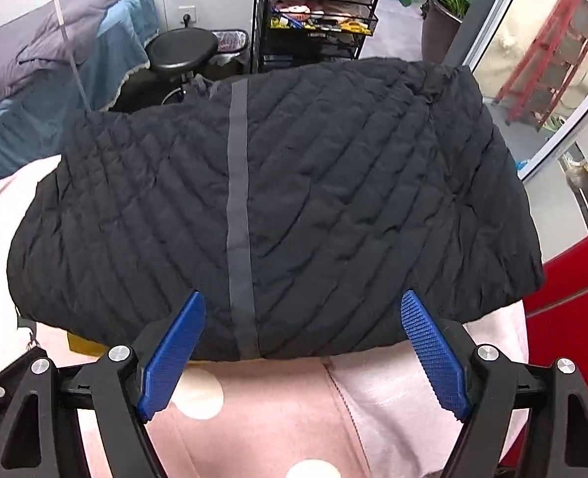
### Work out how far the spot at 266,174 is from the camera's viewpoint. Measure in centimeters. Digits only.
20.5

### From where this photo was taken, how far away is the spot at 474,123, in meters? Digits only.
0.224

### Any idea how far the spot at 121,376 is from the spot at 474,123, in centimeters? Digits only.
29.4

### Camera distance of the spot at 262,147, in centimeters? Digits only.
21.1

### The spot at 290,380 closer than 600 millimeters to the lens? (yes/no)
yes

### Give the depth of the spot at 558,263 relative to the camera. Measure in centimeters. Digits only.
49.3

